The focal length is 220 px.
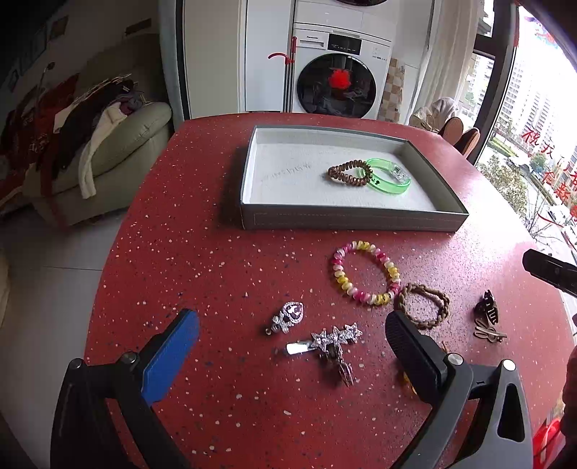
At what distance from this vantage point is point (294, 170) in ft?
0.983

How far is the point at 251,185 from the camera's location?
272mm

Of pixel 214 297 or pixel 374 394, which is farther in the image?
pixel 214 297

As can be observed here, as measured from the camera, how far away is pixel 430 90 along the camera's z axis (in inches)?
35.10

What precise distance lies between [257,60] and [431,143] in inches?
42.66

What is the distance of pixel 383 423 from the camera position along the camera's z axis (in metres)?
0.119

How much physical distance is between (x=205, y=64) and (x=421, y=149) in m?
0.963

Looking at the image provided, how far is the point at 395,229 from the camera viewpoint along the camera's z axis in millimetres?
242

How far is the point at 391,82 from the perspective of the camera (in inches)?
41.50

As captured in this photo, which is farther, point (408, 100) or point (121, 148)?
point (408, 100)

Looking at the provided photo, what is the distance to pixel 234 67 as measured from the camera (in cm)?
74.1

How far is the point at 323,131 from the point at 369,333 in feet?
1.058

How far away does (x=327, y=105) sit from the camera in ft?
3.809

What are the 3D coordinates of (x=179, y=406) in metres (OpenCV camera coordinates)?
(-0.084, 0.120, 0.121)

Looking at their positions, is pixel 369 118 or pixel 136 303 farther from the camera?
pixel 369 118

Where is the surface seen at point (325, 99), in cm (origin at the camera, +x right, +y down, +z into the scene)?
(21.2, -89.3, 112.6)

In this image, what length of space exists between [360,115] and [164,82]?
47.69 inches
